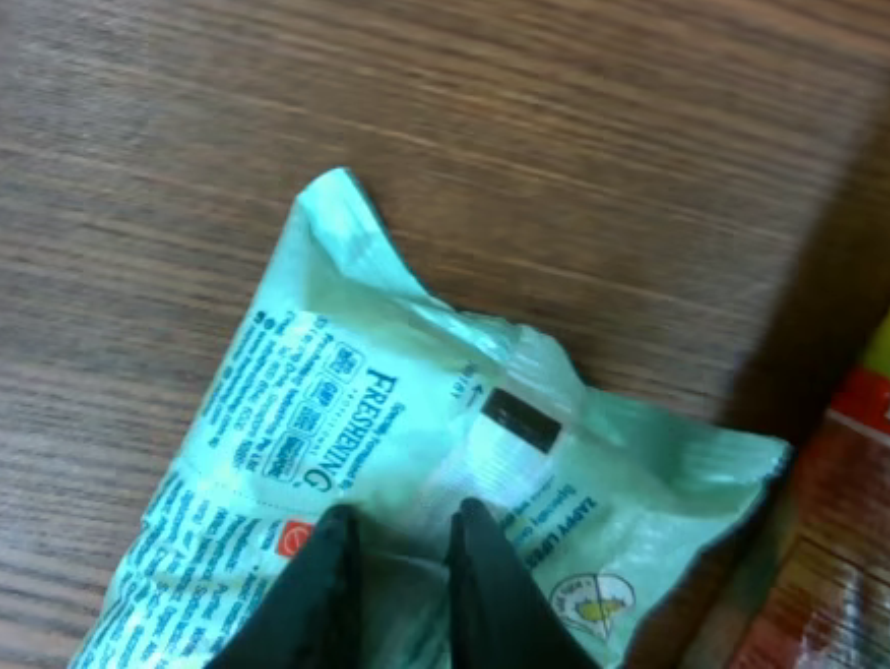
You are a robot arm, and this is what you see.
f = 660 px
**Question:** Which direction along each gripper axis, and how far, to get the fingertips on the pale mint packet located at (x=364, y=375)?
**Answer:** 0.6 cm left; 2.3 cm up; 0.8 cm forward

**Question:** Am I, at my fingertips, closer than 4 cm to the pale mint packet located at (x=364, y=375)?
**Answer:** yes

